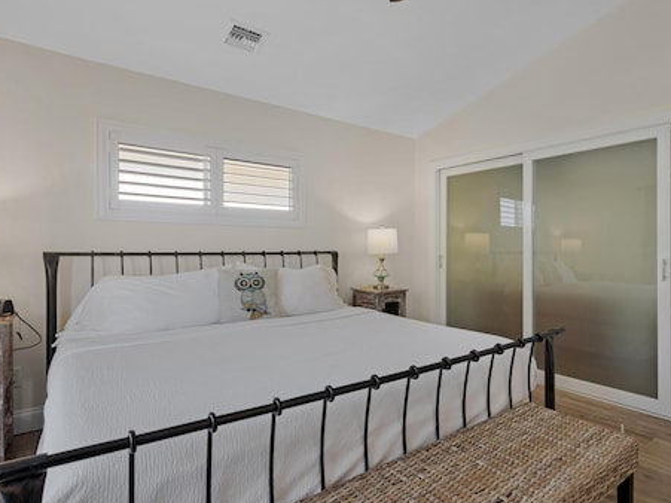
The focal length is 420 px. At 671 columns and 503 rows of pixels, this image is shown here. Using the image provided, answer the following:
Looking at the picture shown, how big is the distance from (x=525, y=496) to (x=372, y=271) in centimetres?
318

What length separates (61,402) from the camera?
4.99ft

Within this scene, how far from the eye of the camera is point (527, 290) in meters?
3.47

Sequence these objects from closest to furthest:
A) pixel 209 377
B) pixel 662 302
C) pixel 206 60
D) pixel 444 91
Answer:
pixel 209 377 → pixel 662 302 → pixel 206 60 → pixel 444 91

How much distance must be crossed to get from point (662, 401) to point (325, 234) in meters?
2.93

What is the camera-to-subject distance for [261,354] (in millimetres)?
1997

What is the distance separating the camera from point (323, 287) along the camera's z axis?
3.17 m

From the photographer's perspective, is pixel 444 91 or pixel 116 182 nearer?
pixel 116 182

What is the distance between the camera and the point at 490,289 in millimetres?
3860

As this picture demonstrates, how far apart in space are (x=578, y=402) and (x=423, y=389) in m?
2.09

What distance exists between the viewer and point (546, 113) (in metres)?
3.30

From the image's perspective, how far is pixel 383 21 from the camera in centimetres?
283

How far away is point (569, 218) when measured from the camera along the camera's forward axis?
315 cm

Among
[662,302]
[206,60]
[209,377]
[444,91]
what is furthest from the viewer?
[444,91]

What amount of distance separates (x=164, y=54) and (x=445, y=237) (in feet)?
9.65

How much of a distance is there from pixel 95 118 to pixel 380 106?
7.39 ft

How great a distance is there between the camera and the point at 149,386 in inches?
63.0

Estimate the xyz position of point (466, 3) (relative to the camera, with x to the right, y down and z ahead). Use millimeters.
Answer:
(900, -1691, 2725)

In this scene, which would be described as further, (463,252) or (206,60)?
(463,252)

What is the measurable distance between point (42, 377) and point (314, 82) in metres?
2.80

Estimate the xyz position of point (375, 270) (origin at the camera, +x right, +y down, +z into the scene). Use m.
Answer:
(0.44, 0.19, 4.31)

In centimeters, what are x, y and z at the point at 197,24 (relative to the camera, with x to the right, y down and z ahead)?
(-86, -144, 274)

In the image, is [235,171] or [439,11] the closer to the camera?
[439,11]
